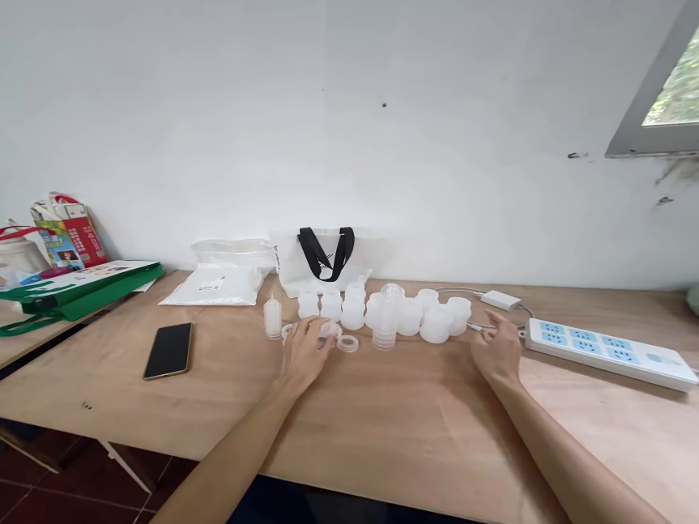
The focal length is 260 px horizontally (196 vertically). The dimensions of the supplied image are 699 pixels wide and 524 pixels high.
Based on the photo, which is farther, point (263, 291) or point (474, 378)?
point (263, 291)

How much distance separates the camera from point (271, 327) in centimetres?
53.6

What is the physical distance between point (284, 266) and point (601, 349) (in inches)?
25.08

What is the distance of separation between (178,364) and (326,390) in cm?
29.4

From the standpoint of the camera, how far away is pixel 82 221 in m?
0.683

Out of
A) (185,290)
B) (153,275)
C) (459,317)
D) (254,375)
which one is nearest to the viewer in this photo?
(254,375)

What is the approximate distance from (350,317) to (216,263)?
51.4 cm

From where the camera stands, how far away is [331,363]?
19.53 inches

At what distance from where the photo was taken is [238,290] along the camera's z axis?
64.5 centimetres

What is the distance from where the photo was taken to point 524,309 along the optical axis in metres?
0.749

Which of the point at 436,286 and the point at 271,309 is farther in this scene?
the point at 436,286

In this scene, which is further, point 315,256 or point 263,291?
point 263,291

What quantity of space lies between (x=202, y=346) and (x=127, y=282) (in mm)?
460

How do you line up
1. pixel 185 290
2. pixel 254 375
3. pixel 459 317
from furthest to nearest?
pixel 185 290 > pixel 459 317 > pixel 254 375

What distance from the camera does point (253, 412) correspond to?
35.7cm

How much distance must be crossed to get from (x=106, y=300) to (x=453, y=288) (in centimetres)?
99.5

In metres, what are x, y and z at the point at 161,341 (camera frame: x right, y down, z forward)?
(-0.410, 0.234, 0.495)

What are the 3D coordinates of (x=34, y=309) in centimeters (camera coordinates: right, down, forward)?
(-86.7, 17.8, 54.3)

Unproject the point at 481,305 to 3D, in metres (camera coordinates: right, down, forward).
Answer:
(0.317, 0.145, 0.751)

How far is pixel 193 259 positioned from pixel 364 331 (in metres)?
0.645

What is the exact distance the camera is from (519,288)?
0.849 metres

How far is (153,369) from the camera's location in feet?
1.413

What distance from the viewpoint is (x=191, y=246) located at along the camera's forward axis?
0.778m
